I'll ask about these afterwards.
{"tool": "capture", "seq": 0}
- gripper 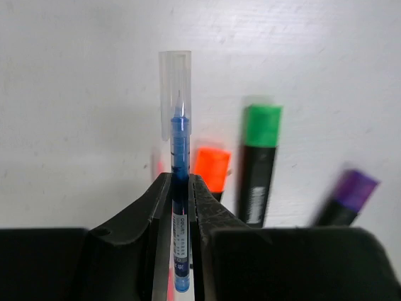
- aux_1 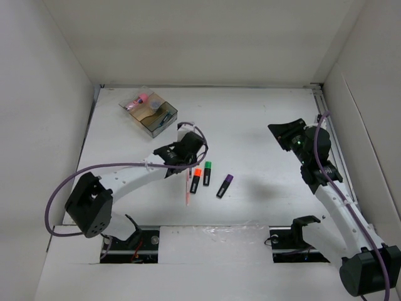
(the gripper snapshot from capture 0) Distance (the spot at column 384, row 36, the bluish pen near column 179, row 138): 214 millimeters
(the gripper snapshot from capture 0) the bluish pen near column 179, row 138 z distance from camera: 136 millimeters
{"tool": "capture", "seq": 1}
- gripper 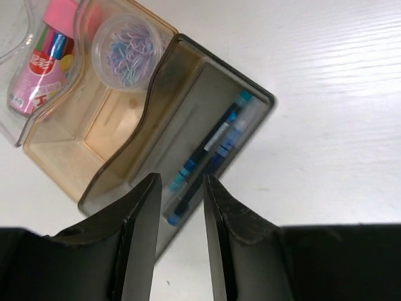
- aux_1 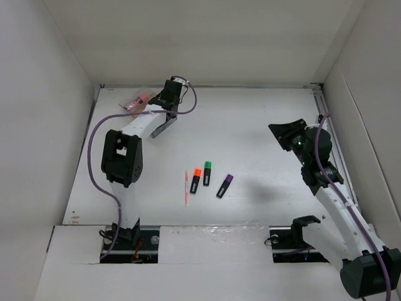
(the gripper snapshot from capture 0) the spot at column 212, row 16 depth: 215 millimeters
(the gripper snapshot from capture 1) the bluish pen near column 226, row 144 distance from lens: 239 millimeters
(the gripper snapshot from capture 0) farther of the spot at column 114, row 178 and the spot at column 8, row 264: The spot at column 114, row 178
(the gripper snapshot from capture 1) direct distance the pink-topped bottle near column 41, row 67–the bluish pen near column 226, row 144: 187 millimeters
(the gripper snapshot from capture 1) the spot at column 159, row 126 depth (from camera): 265 millimeters
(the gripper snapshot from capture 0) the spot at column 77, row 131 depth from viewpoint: 217 millimeters
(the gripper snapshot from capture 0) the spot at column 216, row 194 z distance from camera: 227 millimeters
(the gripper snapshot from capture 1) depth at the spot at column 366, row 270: 31 millimeters
